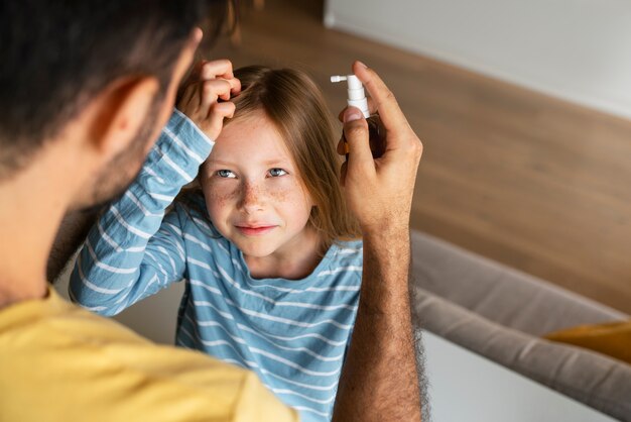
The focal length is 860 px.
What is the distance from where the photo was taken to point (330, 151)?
1307 millimetres

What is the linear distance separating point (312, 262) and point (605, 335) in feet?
2.28

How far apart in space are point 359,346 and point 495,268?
1133 mm

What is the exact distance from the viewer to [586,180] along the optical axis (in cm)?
338

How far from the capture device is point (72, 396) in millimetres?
670

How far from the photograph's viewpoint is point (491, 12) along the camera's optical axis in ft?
13.3

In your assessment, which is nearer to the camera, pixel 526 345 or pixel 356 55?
pixel 526 345

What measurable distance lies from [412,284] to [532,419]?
0.34 meters

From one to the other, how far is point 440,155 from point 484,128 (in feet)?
1.05

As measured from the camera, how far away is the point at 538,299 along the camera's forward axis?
6.82 feet

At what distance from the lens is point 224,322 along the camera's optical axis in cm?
130

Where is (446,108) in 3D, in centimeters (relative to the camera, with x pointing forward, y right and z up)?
(379, 58, 45)

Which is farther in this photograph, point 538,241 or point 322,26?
point 322,26

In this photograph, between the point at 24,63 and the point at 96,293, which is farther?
the point at 96,293

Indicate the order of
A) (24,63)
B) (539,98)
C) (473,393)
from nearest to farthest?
1. (24,63)
2. (473,393)
3. (539,98)

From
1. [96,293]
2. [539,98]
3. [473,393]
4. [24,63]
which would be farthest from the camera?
[539,98]

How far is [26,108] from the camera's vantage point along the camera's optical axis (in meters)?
0.64

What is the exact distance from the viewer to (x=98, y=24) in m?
0.63

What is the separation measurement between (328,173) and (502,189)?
6.99 ft

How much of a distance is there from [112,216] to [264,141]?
0.24 m

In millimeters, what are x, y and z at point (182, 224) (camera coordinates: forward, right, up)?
(1306, -201, -21)

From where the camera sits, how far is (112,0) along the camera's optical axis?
2.08 ft

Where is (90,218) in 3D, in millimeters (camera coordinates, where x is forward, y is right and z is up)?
(1401, -367, -12)
